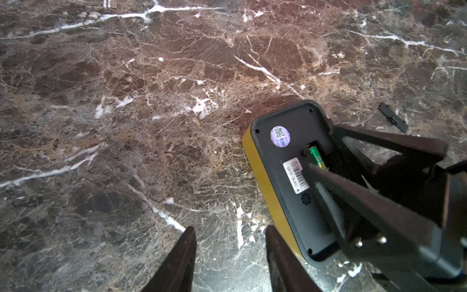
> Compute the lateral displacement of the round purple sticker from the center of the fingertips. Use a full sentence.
Laterally, the round purple sticker lies away from the gripper tips by 2.2 in to the right.
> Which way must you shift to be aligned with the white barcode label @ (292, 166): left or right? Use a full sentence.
To bring the tool in line with the white barcode label @ (292, 166), nudge it right.
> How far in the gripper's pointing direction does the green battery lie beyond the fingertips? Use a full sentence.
Looking down the gripper's axis, the fingertips are behind the green battery by 3.9 in.
